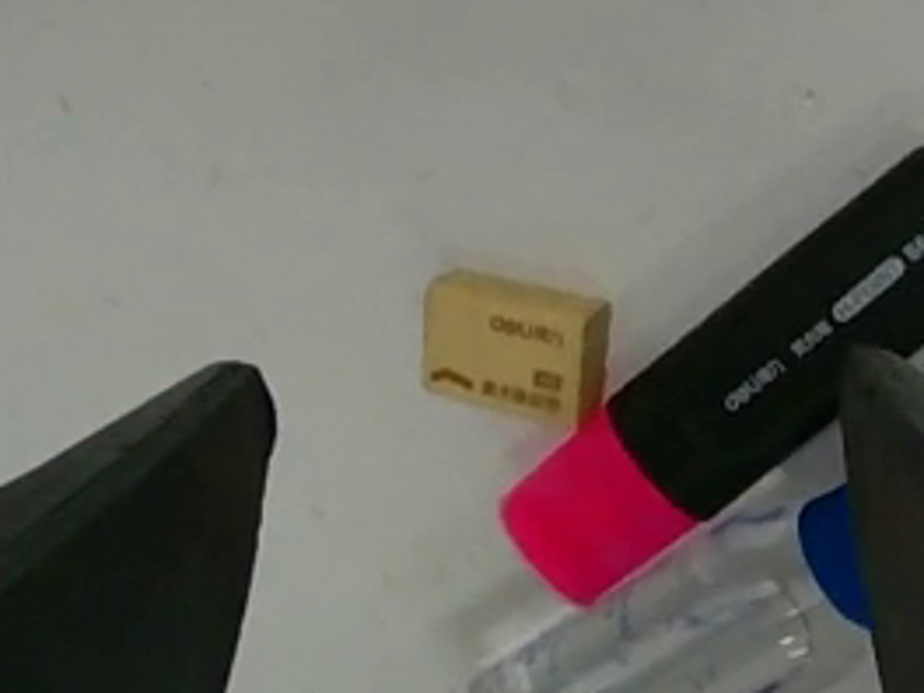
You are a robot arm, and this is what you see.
4cm wide hole, the small beige eraser pass or not
(yes/no)
yes
What's the depth to the small beige eraser (centimetres)? Number only.
25
The small beige eraser: how long (centimetres)? Number only.
3
